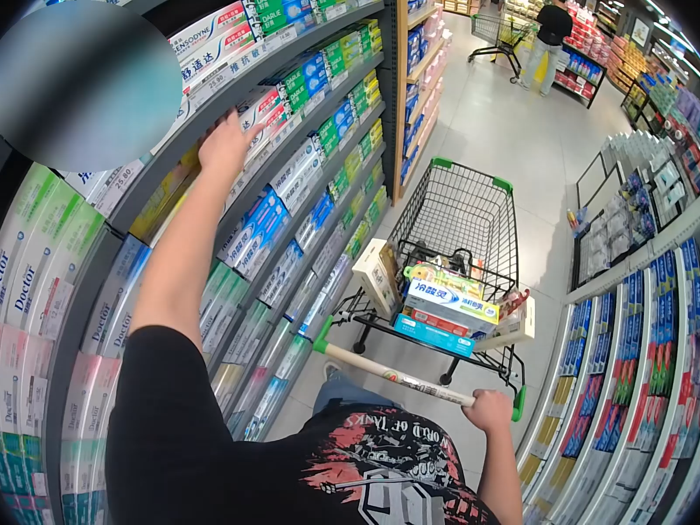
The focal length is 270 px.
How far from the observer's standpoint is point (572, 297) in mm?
1225

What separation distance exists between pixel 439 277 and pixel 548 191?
73.55 inches

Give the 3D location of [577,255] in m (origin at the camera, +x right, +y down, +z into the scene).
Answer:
(1.524, -0.065, 1.328)

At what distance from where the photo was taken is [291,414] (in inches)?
50.83

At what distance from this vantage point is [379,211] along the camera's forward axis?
1.514 m

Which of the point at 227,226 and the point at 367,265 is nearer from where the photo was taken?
the point at 227,226

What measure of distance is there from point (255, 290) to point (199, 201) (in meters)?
0.474

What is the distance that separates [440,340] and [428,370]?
0.783 m

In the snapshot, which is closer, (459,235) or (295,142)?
(295,142)

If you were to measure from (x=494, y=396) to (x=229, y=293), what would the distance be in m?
0.680

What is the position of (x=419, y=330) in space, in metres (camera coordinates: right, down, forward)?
(0.171, 0.167, 0.634)

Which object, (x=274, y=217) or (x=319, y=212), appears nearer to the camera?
(x=274, y=217)

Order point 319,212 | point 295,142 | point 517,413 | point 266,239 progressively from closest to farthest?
point 517,413 < point 295,142 < point 266,239 < point 319,212

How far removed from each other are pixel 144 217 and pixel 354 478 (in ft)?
1.709

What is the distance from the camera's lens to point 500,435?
0.387 m

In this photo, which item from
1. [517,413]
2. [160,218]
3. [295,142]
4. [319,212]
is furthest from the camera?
[319,212]

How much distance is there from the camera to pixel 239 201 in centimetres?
54.8

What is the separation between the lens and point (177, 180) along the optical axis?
43.1 cm

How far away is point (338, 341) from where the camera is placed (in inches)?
52.74

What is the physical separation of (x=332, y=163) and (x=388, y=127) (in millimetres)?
493

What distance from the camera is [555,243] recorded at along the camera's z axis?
1.467m

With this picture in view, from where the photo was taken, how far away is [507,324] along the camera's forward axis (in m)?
0.616

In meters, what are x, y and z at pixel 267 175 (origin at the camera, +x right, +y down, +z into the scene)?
(-0.199, -0.212, 0.606)
